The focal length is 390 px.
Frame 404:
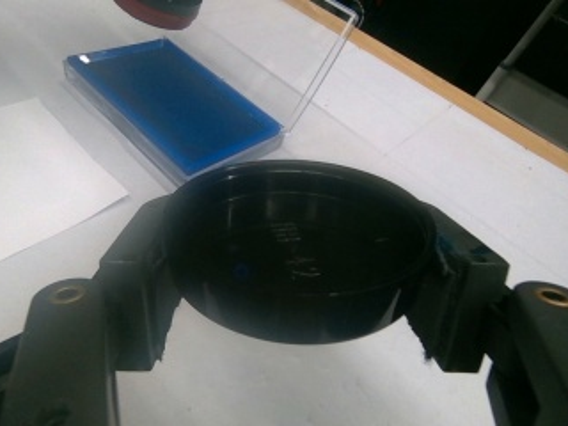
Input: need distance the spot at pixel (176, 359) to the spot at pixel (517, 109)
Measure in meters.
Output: Looks like 1.728 meters.
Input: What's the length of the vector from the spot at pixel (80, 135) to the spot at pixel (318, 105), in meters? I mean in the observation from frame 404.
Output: About 0.191 meters apart.
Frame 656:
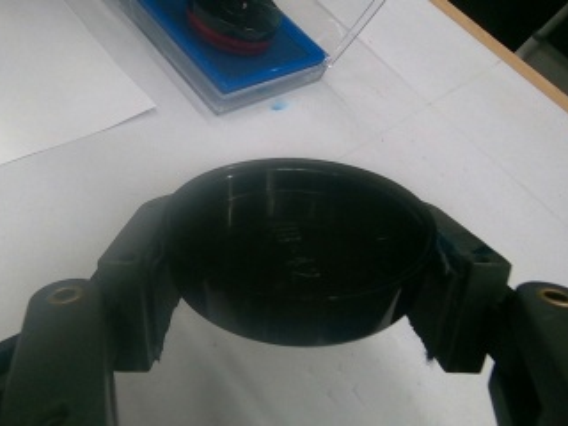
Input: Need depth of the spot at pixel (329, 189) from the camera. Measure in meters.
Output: Its depth is about 0.089 meters.
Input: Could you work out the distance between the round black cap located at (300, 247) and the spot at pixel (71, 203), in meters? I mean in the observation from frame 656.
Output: About 0.106 meters.
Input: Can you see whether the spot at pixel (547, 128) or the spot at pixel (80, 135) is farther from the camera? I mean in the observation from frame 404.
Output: My answer is the spot at pixel (547, 128).
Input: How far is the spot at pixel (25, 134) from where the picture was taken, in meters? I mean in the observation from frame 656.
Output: 0.152 meters, roughly.
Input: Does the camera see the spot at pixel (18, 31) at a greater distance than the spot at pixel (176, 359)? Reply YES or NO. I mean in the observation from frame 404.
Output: YES
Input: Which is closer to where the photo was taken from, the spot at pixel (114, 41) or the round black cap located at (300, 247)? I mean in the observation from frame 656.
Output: Looks like the round black cap located at (300, 247).
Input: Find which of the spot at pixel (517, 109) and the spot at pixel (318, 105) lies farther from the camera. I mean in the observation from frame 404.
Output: The spot at pixel (517, 109) is deeper.
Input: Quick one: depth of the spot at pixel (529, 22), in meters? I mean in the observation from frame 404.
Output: Depth: 1.393 meters.
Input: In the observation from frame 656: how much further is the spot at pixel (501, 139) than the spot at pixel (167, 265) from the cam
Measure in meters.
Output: Around 0.226 meters deeper.
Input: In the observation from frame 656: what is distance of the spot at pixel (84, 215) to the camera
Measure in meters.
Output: About 0.143 meters from the camera.
